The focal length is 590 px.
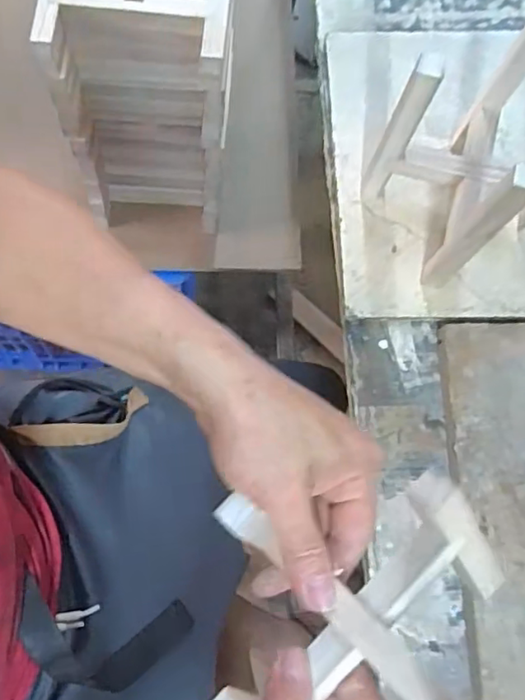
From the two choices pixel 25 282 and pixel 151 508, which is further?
pixel 151 508

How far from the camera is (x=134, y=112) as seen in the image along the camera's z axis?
2.029 feet

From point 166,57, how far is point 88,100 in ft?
0.331

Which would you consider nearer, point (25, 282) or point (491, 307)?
point (25, 282)

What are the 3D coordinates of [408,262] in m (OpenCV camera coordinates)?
(0.122, -0.073, 0.541)

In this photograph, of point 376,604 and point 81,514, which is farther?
point 81,514

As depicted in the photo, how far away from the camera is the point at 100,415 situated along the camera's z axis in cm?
50.7

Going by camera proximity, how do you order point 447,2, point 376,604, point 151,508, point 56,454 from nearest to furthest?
point 376,604 → point 56,454 → point 151,508 → point 447,2

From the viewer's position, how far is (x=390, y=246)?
544 millimetres

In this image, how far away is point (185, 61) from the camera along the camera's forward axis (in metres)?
0.553

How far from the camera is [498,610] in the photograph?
0.454m

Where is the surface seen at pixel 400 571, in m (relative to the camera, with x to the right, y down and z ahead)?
(0.069, 0.114, 0.306)

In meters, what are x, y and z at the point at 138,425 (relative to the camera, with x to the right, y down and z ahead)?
(-0.116, 0.071, 0.534)

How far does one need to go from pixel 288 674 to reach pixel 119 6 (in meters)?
0.511

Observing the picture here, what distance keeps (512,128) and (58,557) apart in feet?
1.785

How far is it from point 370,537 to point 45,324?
0.214m

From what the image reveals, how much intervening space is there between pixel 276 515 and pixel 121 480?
0.261 metres

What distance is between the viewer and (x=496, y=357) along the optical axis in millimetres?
522

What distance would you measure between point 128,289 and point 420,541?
19.9 centimetres

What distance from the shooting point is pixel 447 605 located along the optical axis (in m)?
0.466

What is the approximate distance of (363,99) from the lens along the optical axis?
60.3cm

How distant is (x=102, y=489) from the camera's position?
19.61 inches

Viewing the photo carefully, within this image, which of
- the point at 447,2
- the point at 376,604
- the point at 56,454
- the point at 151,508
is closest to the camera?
the point at 376,604
